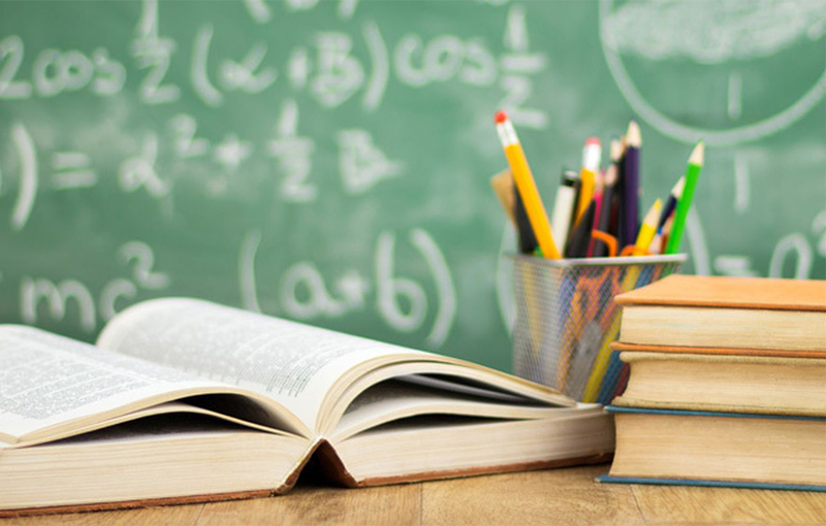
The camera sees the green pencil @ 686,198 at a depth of 71.8 cm.
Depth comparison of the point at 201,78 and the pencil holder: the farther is the point at 201,78.
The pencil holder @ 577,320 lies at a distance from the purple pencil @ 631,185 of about 7.8 cm.
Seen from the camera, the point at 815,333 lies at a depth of 59.2 cm.
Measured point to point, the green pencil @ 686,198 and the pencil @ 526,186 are 8.6 cm apart.
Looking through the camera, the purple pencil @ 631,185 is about 72.2 cm away.
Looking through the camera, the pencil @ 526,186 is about 70.7 cm away.
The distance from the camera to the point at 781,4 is 84.6 cm.
